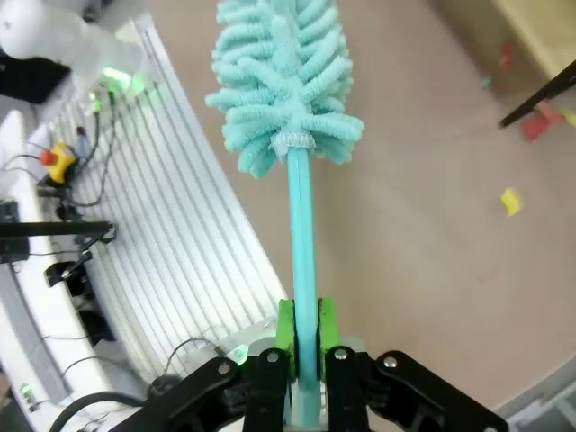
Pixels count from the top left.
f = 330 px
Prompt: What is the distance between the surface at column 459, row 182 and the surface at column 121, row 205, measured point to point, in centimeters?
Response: 69.1 cm

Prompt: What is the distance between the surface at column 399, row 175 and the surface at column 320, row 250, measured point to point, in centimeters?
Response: 15.1 cm

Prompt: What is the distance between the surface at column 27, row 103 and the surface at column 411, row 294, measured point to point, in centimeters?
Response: 250.3 cm

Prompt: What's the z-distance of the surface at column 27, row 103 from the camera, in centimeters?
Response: 162.6 cm

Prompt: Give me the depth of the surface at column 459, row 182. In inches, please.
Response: 15.8 in

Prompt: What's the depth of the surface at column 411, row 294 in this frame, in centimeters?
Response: 42.0 cm

